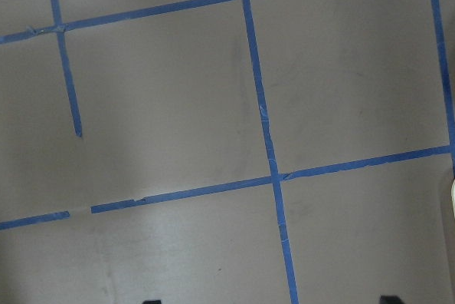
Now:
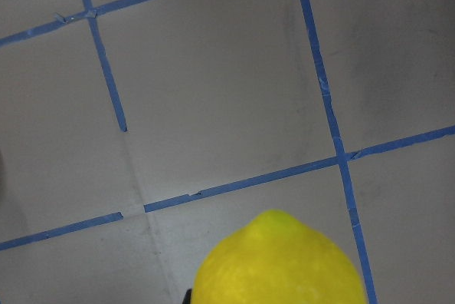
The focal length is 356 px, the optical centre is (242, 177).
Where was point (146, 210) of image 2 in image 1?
[92, 211]
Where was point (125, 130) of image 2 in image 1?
[80, 136]
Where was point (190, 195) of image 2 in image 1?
[135, 200]
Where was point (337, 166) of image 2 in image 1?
[271, 185]
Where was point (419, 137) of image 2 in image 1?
[344, 165]
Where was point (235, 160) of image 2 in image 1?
[179, 172]
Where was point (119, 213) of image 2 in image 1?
[66, 211]
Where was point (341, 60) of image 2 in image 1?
[279, 91]
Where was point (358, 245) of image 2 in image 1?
[286, 258]
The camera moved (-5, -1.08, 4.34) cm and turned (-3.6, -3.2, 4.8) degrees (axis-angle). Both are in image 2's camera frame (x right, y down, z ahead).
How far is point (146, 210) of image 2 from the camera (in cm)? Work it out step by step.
In image 1: (92, 211)
Lens distortion: small
Corrected for the turn = (92, 211) rotated by (3.6, 3.2, -4.8) degrees = (118, 199)
Shift in x = 118 - 146 = -28 px
Pixels from centre = 118 - 242 = -124 px
Depth = (focal length * move right - pixels from centre * move ahead) / shift = (356 * (-5) - (-124) * 4.34) / (-28) = (-1780 - (-538.16)) / (-28) = -1241.84 / (-28) = 44.4 cm
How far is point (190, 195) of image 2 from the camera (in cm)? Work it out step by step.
In image 1: (135, 200)
Lens distortion: small
Corrected for the turn = (135, 200) rotated by (3.6, 3.2, -4.8) degrees = (158, 185)
Shift in x = 158 - 190 = -32 px
Pixels from centre = 158 - 242 = -84 px
Depth = (focal length * move right - pixels from centre * move ahead) / shift = (356 * (-5) - (-84) * 4.34) / (-32) = (-1780 - (-364.56)) / (-32) = -1415.44 / (-32) = 44.2 cm
